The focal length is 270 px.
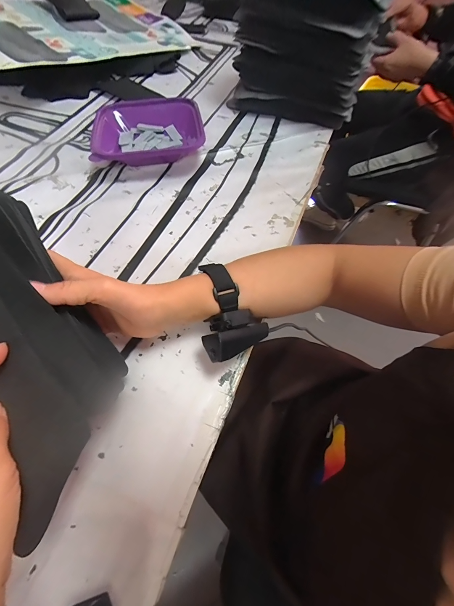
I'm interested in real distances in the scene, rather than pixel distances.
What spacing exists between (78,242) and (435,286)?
1.398ft

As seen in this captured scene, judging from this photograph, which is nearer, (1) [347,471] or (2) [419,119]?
(1) [347,471]

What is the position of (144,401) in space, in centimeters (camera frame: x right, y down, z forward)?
(-8.6, 10.3, 28.7)

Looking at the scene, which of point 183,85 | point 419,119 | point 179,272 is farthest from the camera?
point 419,119

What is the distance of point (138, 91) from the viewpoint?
1.878ft

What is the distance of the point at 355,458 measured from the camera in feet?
0.857

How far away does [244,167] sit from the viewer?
48.3cm

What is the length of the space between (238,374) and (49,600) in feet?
0.759

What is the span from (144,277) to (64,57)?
0.512 metres

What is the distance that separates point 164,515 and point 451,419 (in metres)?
0.245

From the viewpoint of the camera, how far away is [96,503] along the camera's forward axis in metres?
0.242

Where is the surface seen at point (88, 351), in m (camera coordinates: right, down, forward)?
(-0.118, 0.041, 0.234)

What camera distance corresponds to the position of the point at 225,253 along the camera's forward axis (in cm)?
38.8

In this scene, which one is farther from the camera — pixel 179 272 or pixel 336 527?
pixel 179 272

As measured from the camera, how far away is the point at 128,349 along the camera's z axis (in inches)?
12.43

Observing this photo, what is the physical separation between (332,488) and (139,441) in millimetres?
191

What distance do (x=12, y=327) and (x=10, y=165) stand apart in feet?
1.341

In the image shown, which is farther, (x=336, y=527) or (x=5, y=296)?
(x=336, y=527)

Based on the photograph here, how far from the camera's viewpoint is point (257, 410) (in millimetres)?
423

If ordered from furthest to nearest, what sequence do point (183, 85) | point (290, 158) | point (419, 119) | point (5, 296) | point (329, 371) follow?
point (419, 119), point (183, 85), point (290, 158), point (329, 371), point (5, 296)

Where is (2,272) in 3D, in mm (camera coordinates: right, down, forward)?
(-161, -22, 198)

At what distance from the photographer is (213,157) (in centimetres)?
49.1

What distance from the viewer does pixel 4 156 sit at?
473 mm
